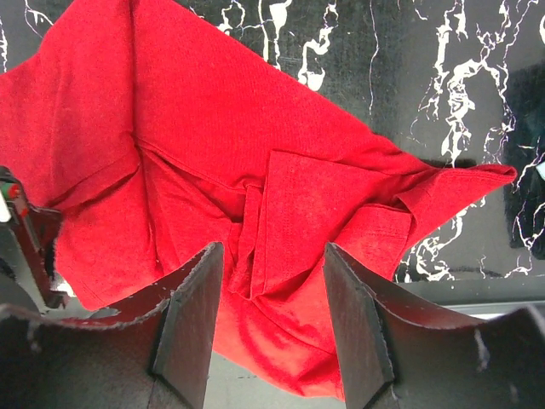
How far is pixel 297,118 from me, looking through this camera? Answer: Approximately 29.4 centimeters.
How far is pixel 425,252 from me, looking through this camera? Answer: Approximately 34.1 centimeters.
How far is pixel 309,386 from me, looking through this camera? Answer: Approximately 35.0 centimeters.
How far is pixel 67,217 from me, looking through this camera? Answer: Approximately 28.4 centimeters.
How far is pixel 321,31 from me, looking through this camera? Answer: Approximately 28.2 centimeters.
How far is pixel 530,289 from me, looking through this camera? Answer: Approximately 36.2 centimeters.
